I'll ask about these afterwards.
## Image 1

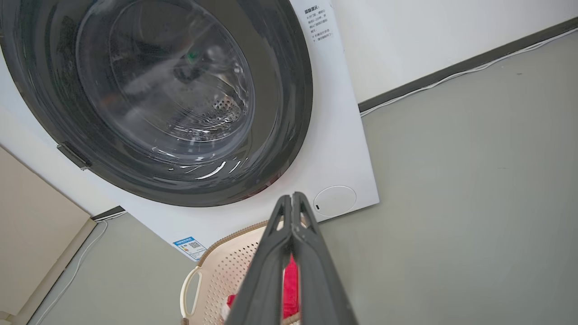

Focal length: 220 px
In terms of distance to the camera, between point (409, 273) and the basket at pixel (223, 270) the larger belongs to the basket at pixel (223, 270).
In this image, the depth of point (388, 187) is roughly 63.1 cm.
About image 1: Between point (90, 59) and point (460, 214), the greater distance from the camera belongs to point (460, 214).
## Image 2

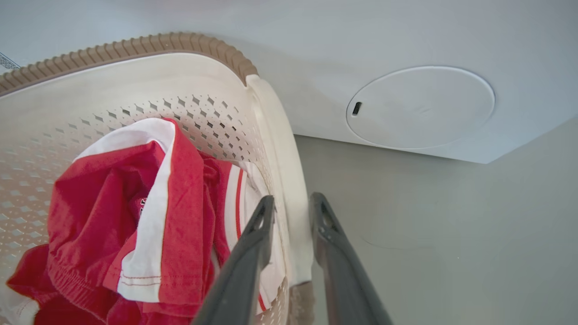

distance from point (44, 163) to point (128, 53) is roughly 14.9 cm
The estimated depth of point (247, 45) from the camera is 18.0 cm.
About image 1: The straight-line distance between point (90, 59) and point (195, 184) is 27.3 cm.
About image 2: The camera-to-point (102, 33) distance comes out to 17.4 cm.
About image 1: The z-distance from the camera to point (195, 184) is 46.5 cm.
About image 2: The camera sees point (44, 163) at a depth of 20.3 cm.
